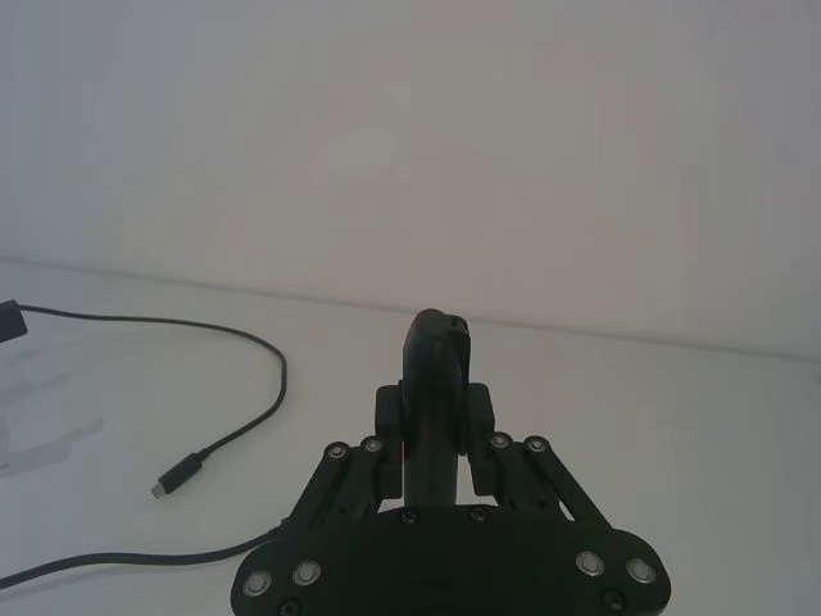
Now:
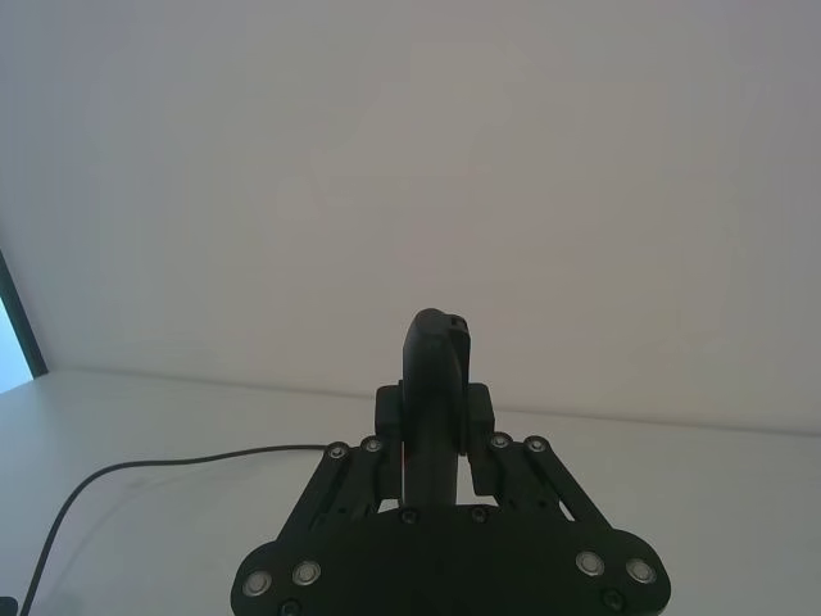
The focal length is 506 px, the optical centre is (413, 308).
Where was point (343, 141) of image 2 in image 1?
[258, 25]
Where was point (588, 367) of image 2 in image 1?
[475, 272]
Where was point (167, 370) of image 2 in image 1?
[62, 255]
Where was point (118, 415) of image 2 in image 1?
[6, 291]
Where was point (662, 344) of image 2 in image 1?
[540, 254]
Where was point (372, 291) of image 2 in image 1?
[281, 185]
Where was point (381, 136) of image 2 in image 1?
[297, 24]
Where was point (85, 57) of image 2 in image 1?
out of view
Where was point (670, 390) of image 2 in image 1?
[543, 297]
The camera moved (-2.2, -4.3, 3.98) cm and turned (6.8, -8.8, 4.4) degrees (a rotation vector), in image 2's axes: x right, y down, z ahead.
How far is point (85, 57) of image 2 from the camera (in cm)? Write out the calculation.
In image 1: out of view, so can't triangulate
Estimated depth ≈ 55.6 cm
